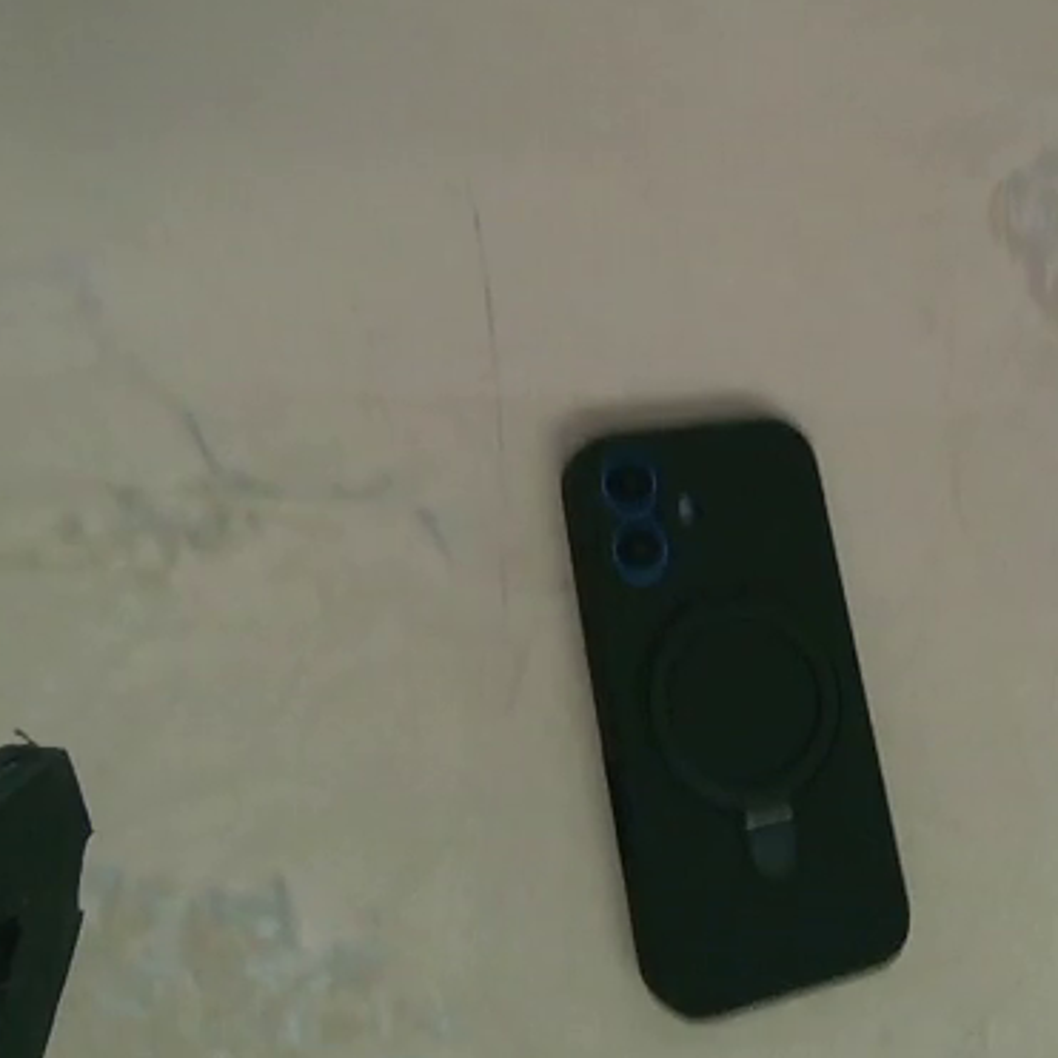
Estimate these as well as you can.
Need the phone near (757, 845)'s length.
around 14.8 cm
